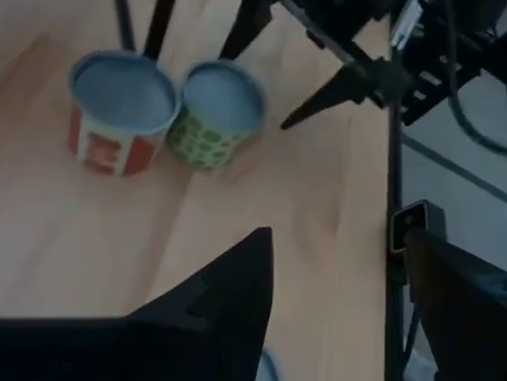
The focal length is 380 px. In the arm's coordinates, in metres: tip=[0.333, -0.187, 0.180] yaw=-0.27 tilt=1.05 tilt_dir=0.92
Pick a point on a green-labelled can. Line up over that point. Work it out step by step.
Green-labelled can: pixel (222, 117)
Where the gripper would land: (171, 349)
Gap right in the picture ≈ -0.008 m, after correcting for the viewing angle (in raw pixels, the point is right of the landing spot)
Gap up in the picture ≈ 0.145 m
Picture right, in the arm's axes = (cos(yaw), sin(yaw)) = (cos(-0.27), sin(-0.27)) = (0.964, -0.267)
Picture up, in the arm's axes = (-sin(yaw), cos(yaw)) = (0.267, 0.964)
Move = gap right * picture right + gap up * picture up = -0.008 * (0.964, -0.267) + 0.145 * (0.267, 0.964) = (0.031, 0.142) m
Target = tip + move = (0.333, -0.187) + (0.031, 0.142) = (0.364, -0.045) m
Distance to move = sqrt(0.031^2 + 0.142^2) = 0.145 m
Lined up before moving (within 0.02 m)? 0.145 >= 0.02, so no
